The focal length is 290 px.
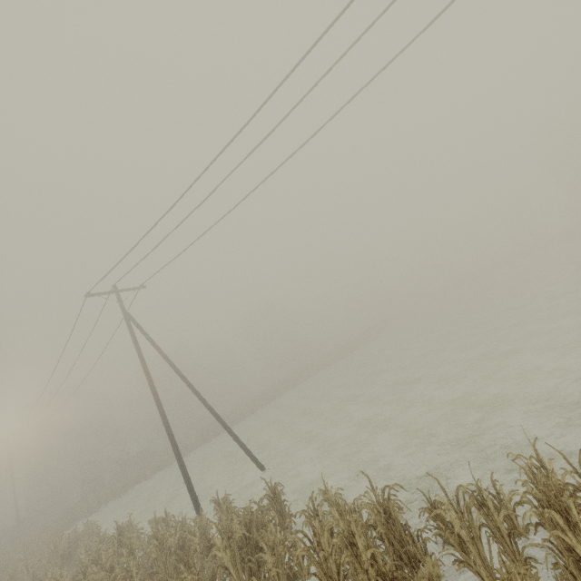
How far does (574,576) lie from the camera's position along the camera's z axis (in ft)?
13.6

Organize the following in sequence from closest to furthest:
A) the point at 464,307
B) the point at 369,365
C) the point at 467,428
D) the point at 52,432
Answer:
the point at 467,428, the point at 369,365, the point at 464,307, the point at 52,432

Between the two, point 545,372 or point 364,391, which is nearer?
point 545,372

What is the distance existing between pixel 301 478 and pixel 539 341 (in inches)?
543

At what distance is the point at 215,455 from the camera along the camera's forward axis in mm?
29484

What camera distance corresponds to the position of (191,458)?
33125 mm

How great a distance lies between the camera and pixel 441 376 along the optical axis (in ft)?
57.0

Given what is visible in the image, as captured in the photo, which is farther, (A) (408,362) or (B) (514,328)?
(A) (408,362)

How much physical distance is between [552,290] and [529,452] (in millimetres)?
21888

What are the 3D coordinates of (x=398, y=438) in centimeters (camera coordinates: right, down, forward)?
(463, 639, 1252)

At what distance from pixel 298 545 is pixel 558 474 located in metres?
6.39

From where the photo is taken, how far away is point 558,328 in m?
15.4

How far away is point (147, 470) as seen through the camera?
106 ft

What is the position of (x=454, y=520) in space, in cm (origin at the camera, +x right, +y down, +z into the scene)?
(286, 401, 507)

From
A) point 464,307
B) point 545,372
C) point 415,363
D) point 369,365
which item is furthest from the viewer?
point 464,307

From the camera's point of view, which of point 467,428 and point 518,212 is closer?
point 467,428

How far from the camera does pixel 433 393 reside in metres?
15.4

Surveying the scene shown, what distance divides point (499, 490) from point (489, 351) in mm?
13791

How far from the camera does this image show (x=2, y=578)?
2100cm
